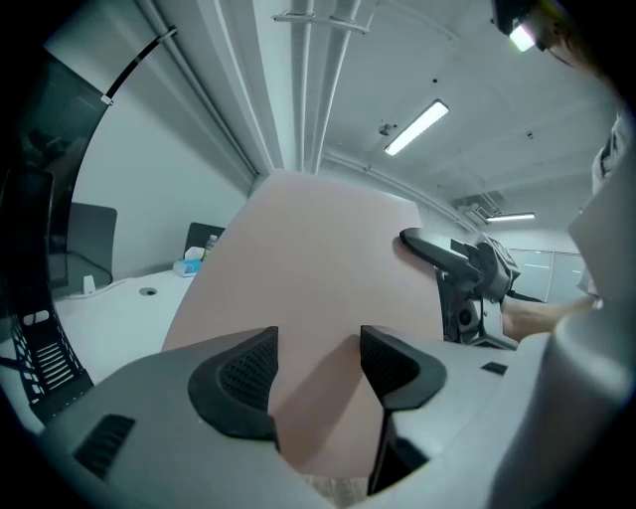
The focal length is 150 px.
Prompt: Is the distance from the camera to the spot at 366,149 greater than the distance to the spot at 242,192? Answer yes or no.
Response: yes

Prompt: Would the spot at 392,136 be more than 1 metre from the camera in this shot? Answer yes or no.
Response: yes

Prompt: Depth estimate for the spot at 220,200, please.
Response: 1.20 metres

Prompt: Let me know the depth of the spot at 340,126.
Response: 2.11 metres

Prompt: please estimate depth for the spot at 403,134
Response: 1.54 metres

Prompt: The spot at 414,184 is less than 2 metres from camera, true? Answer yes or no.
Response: no

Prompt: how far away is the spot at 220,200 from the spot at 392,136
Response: 2.75 metres

